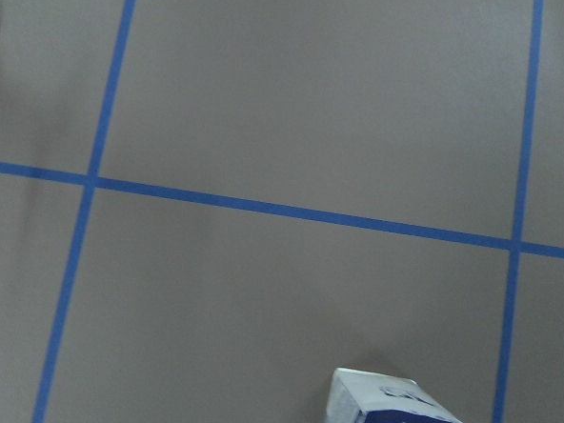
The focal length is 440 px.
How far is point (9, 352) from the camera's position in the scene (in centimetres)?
37.8

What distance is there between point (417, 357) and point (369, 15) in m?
0.33

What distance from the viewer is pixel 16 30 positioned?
40.5 cm

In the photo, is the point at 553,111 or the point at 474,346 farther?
the point at 553,111

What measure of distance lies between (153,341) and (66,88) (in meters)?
0.24

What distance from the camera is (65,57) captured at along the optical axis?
0.41m

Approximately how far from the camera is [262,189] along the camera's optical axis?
16.12 inches

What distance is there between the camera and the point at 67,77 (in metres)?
0.41

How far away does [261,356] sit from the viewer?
1.298ft

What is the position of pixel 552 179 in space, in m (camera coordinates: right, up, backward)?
(0.262, 0.031, -0.434)

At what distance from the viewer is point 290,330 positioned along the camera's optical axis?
0.40 meters

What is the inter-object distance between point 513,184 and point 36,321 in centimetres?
45.6

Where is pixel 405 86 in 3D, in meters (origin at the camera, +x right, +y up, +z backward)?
(0.119, 0.121, -0.430)

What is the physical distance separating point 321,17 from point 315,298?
26.9 cm

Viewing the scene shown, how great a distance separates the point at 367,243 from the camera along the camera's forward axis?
41.3 centimetres

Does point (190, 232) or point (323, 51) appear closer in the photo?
point (190, 232)

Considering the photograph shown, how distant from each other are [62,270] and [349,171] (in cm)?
27.4

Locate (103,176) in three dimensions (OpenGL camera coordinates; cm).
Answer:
(-16.2, 3.2, -39.9)

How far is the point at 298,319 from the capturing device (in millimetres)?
401

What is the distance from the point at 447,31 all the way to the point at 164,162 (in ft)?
0.99
